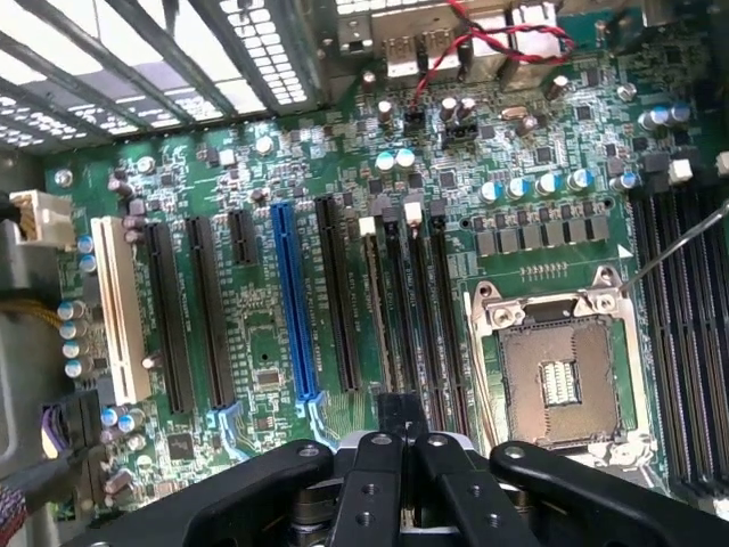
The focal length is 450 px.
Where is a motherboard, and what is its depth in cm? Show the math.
Pixel: (269, 274)
Endpoints: (61, 272), (638, 251)
Size in the image = √((638 − 61)² + (272 − 251)²) = 577 px
Real size ≈ 27.6 cm
Distance from the camera = focal length × real size / size in the image = 450 × 27.6 / 577 = 21.5 cm
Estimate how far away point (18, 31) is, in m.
0.128
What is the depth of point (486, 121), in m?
0.209
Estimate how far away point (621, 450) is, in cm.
20.4
